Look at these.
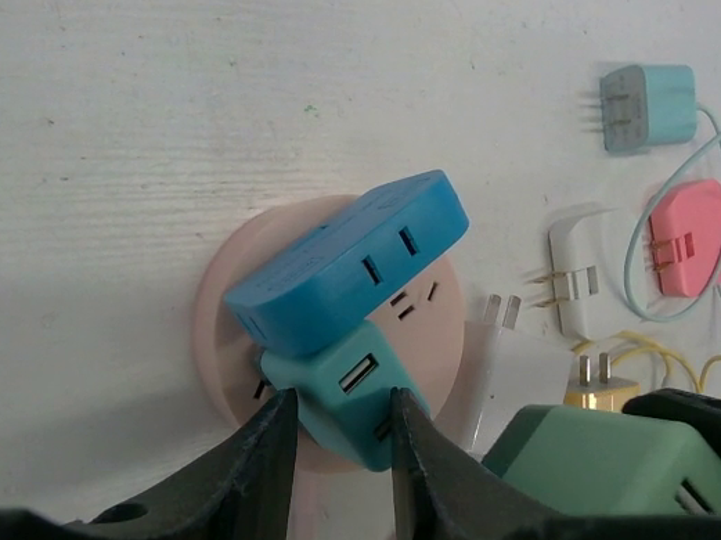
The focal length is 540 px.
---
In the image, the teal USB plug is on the right.
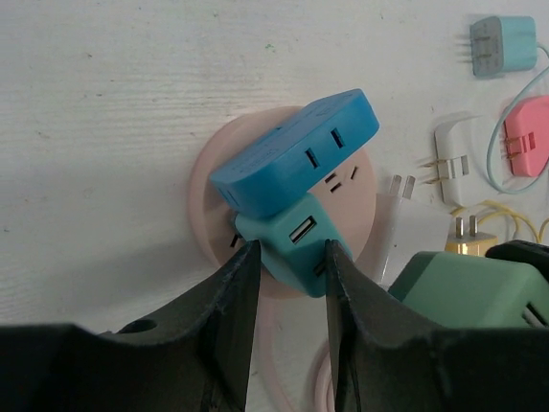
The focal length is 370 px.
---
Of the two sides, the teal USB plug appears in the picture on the right.
